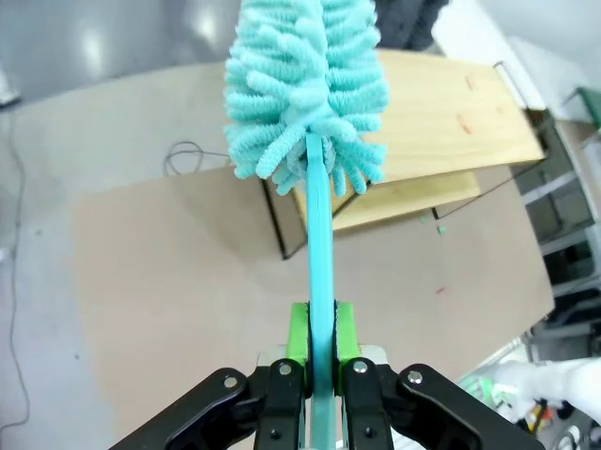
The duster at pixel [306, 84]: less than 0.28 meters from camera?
Yes.
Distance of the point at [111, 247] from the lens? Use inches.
22.5 inches.
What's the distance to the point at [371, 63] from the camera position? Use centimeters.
13.9 centimeters.
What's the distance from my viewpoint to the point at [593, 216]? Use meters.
1.290 meters.
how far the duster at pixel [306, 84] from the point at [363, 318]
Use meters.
0.604 meters.
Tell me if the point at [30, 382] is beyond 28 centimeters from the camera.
Yes.
